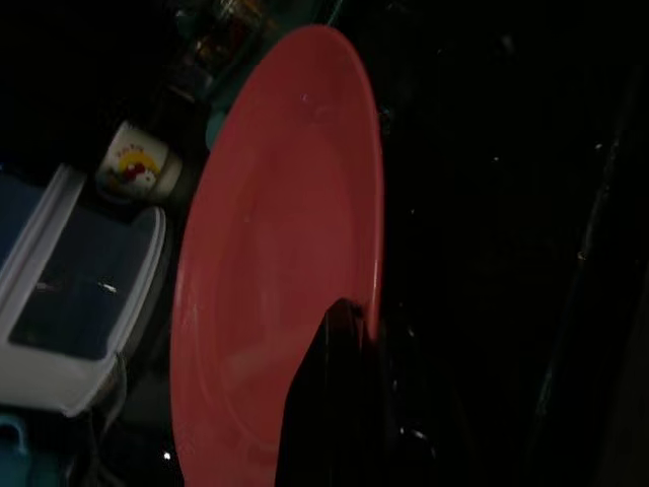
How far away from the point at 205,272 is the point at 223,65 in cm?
18.3

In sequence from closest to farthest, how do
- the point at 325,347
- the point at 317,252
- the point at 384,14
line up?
the point at 325,347, the point at 317,252, the point at 384,14

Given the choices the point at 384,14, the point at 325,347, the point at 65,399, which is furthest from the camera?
the point at 65,399

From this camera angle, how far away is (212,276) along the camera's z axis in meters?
0.25

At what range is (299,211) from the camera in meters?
0.19

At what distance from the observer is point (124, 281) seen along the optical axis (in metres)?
0.42

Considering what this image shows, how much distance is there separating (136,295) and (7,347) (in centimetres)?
10.4

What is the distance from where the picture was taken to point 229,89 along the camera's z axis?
1.160 ft

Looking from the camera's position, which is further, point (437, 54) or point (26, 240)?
point (26, 240)

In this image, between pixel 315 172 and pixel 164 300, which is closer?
pixel 315 172

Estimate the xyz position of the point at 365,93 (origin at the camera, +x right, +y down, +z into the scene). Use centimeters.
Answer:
(1.0, -4.1, 11.6)

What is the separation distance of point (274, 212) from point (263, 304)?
0.05 meters

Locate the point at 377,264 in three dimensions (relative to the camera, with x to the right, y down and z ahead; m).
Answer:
(0.010, 0.005, 0.090)

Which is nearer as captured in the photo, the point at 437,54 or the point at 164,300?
the point at 437,54

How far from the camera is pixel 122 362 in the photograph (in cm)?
38.3

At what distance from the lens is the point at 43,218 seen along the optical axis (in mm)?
358

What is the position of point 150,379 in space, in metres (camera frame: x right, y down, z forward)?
(-0.147, 0.114, 0.335)

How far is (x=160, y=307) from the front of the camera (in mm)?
387

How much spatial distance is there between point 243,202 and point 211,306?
0.06 m

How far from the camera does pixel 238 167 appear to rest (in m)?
0.24

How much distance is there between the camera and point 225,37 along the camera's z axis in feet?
1.04

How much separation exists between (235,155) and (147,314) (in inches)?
9.14

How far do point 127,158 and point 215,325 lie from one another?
1.099ft
